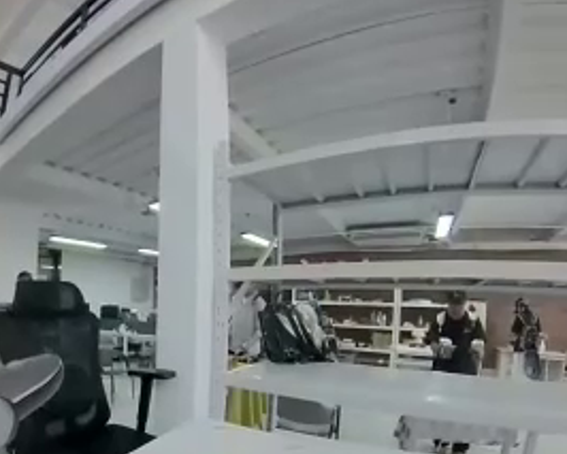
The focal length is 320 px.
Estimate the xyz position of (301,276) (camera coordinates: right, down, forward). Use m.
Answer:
(0.064, 0.161, 1.118)

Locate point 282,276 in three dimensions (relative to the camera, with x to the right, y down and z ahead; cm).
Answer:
(0.0, 16.6, 114.2)

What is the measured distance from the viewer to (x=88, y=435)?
0.94m

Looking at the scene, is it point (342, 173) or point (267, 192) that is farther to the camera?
point (267, 192)

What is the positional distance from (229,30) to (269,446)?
1.71 m

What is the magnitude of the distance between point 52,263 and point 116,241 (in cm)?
101.3

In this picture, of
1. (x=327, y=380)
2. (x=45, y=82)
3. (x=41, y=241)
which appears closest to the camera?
(x=327, y=380)

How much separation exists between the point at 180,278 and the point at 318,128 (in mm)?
2159

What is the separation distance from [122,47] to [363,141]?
142.0 cm

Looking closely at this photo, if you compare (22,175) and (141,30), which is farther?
(22,175)

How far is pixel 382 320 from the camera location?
495.4cm

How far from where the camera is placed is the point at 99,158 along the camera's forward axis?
298.0 cm

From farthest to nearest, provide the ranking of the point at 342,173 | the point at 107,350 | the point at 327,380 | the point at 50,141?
the point at 107,350, the point at 50,141, the point at 342,173, the point at 327,380

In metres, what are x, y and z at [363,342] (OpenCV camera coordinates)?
(1.294, 1.693, 4.967)

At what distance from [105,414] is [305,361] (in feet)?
3.23

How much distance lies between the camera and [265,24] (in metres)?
1.54

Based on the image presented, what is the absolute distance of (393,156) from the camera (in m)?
1.23

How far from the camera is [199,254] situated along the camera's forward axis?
3.973 ft

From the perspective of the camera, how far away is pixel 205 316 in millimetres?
1196

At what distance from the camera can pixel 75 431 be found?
0.94 m

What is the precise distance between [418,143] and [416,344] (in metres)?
4.37

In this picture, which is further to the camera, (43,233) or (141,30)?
(43,233)

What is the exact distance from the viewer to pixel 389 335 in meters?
4.85
